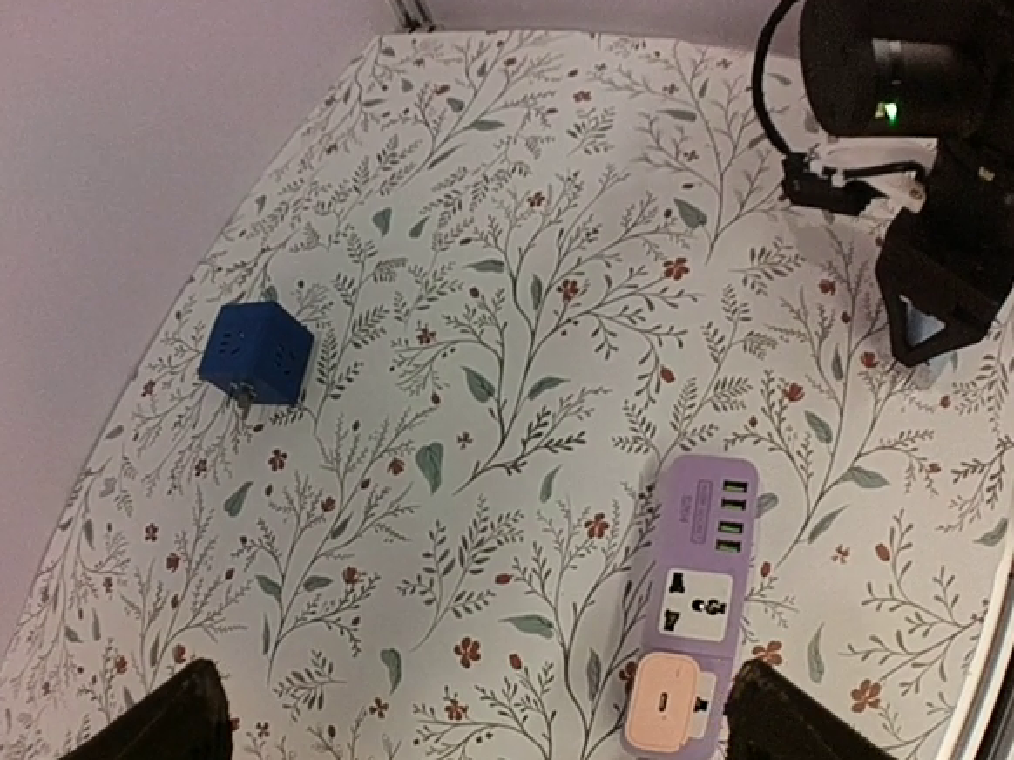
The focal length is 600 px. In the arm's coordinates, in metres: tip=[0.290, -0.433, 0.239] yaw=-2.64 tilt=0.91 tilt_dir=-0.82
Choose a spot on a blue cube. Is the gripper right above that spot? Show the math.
Blue cube: at (258, 347)
Spot straight below the gripper: (611, 672)
Error right in the picture ≈ -0.219 m
Error up in the picture ≈ 0.209 m
Picture right, in the arm's axes = (cos(yaw), sin(yaw)) = (cos(-2.64), sin(-2.64)) = (-0.877, -0.481)
Picture up, in the arm's axes = (-sin(yaw), cos(yaw)) = (0.481, -0.877)
Move = error right × picture right + error up × picture up = -0.219 × (-0.877, -0.481) + 0.209 × (0.481, -0.877) = (0.293, -0.078) m
New position = tip + move = (0.290, -0.433) + (0.293, -0.078) = (0.583, -0.511) m
Distance to move = √(0.293² + (-0.078)²) = 0.303 m
Lined up (within 0.02 m)? 0.303 ≥ 0.02, so no
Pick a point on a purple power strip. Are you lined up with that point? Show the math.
Purple power strip: at (708, 494)
Spot straight below the gripper: (611, 672)
Error right in the picture ≈ 0.059 m
Error up in the picture ≈ 0.087 m
Picture right, in the arm's axes = (cos(yaw), sin(yaw)) = (cos(-2.64), sin(-2.64)) = (-0.877, -0.481)
Picture up, in the arm's axes = (-sin(yaw), cos(yaw)) = (0.481, -0.877)
Move = error right × picture right + error up × picture up = 0.059 × (-0.877, -0.481) + 0.087 × (0.481, -0.877) = (-0.010, -0.105) m
New position = tip + move = (0.290, -0.433) + (-0.010, -0.105) = (0.280, -0.538) m
Distance to move = √((-0.010)² + (-0.105)²) = 0.105 m
Lined up (within 0.02 m)? 0.105 ≥ 0.02, so no
